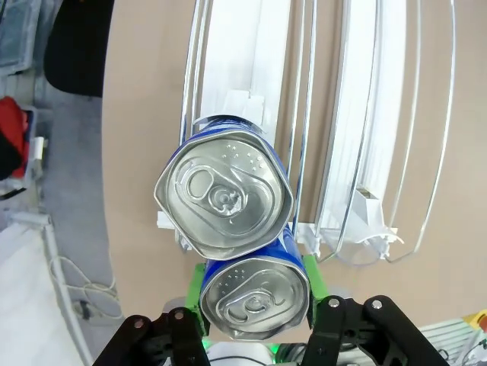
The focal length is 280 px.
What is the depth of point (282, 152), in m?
0.239
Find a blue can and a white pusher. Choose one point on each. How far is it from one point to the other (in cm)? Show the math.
Blue can: pixel (256, 306), depth ~ 11.4 cm
White pusher: pixel (245, 103), depth ~ 21.5 cm
Offset in the image plane ~ 12.0 cm
Depth offset = 21.5 - 11.4 = 10.1 cm
Total distance = sqrt(offset in the image plane**2 + depth offset**2) = sqrt(12.0**2 + 10.1**2) = 15.7 cm
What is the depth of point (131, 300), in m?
0.291
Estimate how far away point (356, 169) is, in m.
0.239
